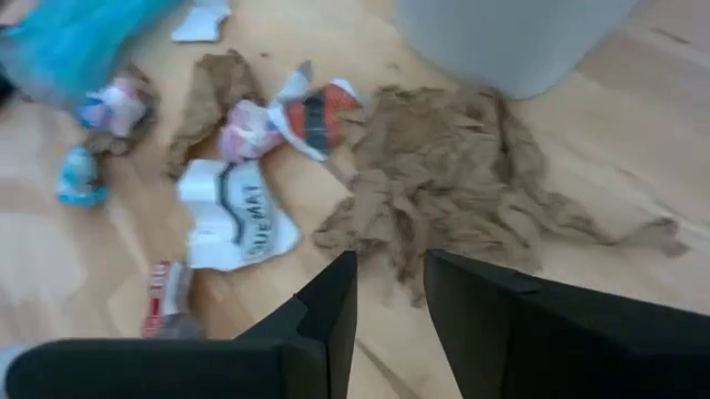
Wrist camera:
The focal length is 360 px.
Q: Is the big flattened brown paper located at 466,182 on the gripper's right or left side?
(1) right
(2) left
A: (1)
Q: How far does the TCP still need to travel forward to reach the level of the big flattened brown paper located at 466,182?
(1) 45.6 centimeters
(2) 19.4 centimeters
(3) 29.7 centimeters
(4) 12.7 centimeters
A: (4)
